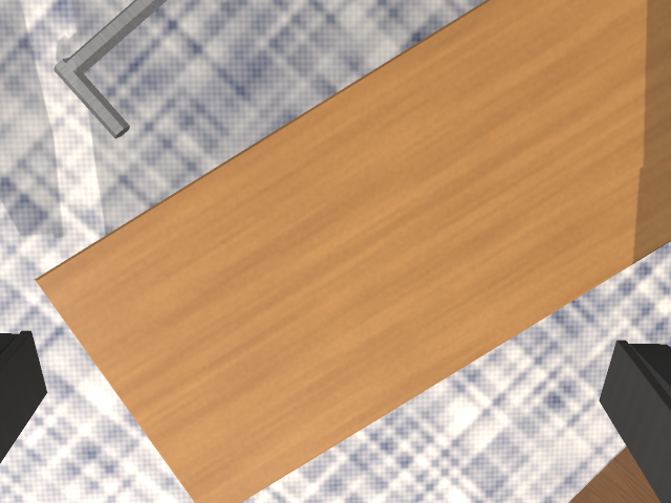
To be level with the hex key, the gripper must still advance 0.03 m.
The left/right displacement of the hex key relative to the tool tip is 0.04 m to the left.
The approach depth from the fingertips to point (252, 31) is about 0.04 m.
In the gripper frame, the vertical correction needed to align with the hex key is 0.05 m up.
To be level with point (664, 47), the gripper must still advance 0.01 m.
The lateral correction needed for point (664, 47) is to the right.
